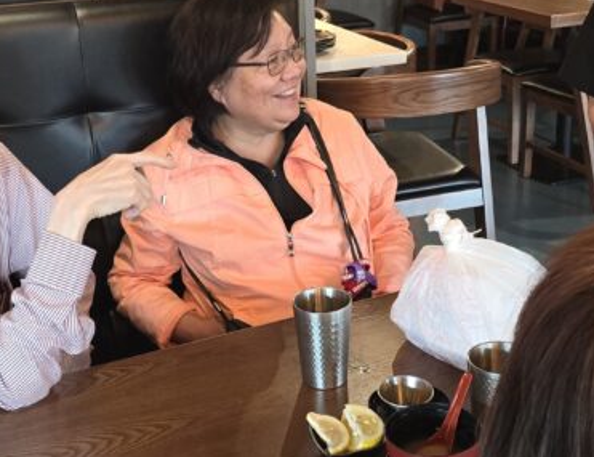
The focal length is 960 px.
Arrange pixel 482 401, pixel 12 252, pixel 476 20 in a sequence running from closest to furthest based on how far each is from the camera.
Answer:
pixel 482 401
pixel 12 252
pixel 476 20

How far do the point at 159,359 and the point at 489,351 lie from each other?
516 millimetres

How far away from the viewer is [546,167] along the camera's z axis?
4.70 m

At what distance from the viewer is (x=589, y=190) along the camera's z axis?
14.4 feet

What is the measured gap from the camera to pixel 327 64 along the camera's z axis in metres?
3.16

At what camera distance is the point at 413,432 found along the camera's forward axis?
117 cm

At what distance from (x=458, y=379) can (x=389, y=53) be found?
83.1 inches

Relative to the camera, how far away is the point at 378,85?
2758 millimetres

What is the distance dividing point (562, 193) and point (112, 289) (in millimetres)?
3033

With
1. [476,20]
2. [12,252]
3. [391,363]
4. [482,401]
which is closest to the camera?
[482,401]

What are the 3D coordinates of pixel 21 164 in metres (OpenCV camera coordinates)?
(-0.52, -0.12, 1.85)

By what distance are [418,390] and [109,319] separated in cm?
94

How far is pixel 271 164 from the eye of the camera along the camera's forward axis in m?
1.94

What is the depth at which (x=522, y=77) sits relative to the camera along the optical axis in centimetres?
453

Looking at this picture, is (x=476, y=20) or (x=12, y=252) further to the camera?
(x=476, y=20)

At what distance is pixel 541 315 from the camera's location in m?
0.67

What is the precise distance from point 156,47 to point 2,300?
0.62 meters

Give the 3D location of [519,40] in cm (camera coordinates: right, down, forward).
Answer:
(138, -116, 580)

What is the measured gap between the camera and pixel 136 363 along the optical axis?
1470 millimetres

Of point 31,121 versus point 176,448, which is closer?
point 176,448

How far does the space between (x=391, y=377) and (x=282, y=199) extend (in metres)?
0.70

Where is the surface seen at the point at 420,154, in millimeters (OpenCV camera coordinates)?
(412, -246, 3173)

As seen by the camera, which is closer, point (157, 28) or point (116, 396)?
point (116, 396)
